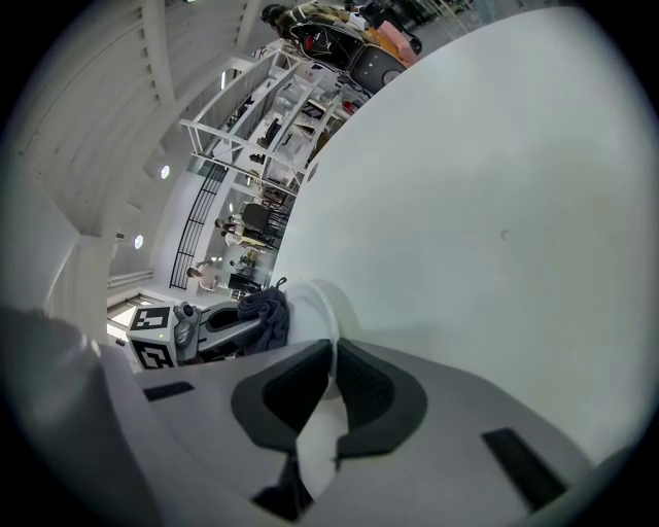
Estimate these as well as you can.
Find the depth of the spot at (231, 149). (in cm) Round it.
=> 131 cm.
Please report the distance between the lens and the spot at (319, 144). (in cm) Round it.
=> 175 cm.
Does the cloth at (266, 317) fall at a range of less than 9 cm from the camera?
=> Nope.
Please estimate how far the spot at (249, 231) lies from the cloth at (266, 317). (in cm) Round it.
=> 290 cm.
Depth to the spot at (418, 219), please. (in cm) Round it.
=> 11 cm.
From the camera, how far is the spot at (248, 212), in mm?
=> 2375 mm.
